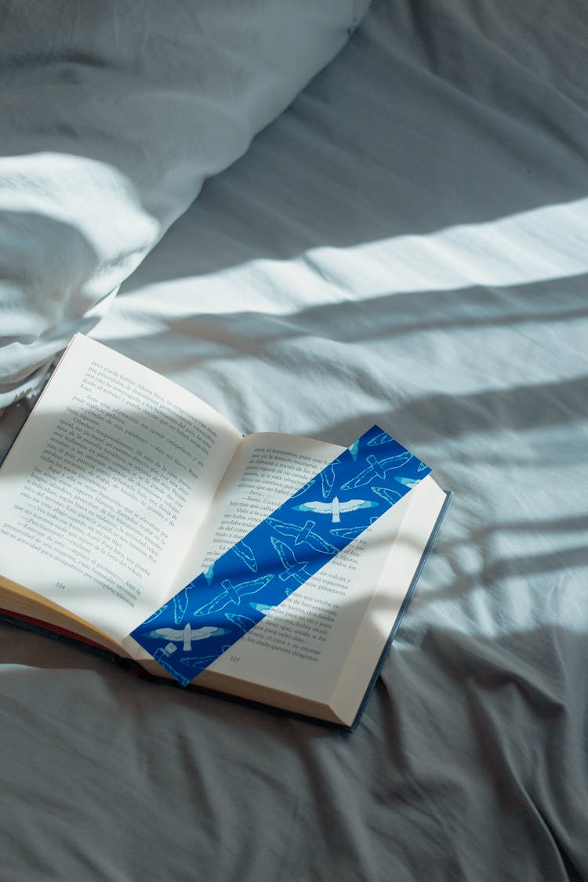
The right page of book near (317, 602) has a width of 6.4 inches.
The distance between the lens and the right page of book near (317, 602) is 36.8 inches.
